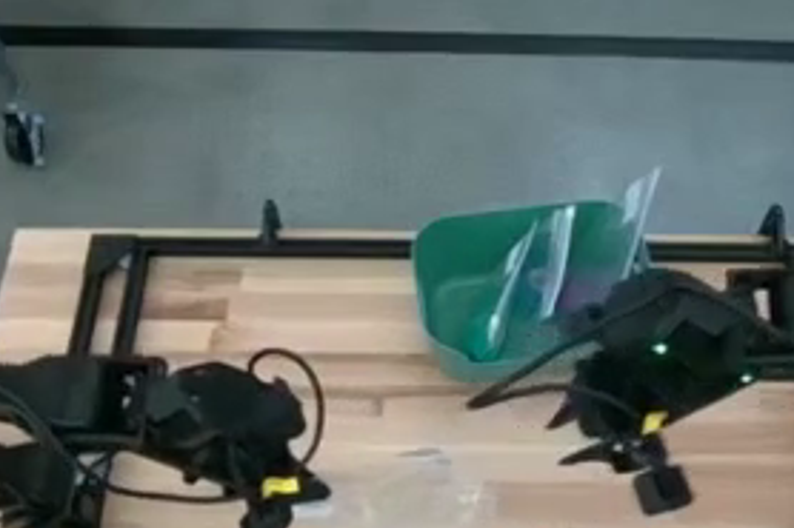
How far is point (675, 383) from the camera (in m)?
0.69
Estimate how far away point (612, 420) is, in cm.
67.0
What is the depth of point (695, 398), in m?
0.69
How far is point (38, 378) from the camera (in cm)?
72.7
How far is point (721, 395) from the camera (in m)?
0.68
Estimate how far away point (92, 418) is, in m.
0.72
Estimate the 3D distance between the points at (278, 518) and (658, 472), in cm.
31.9
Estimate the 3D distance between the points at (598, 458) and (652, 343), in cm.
16.1
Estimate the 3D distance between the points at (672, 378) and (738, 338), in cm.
7.4
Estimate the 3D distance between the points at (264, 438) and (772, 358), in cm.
43.2
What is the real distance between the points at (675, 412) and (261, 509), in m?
0.36
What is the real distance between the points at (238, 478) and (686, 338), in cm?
42.2
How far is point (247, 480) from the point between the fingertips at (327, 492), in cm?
10.2
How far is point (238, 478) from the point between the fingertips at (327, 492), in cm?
11.0
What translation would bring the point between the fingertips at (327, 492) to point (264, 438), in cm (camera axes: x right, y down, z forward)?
-4.0, -5.9, -10.2
